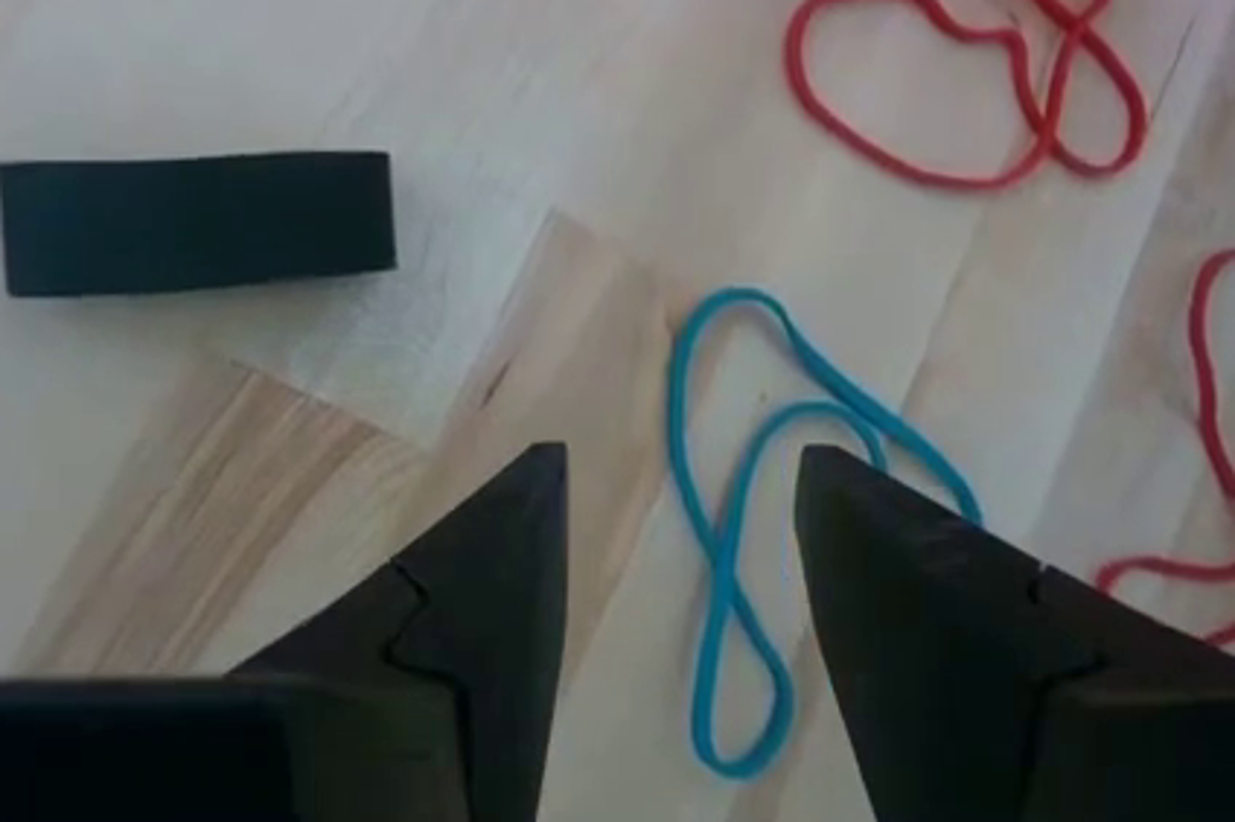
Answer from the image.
Measure the width of the black strip at pixel (x=164, y=225) from the image. Measure in cm.
Answer: 1.8 centimetres
Could you estimate how far the black strip at pixel (x=164, y=225) is from the camera?
1: 13.4 centimetres
2: 3.5 centimetres
3: 6.9 centimetres
4: 26.1 centimetres
Answer: 1
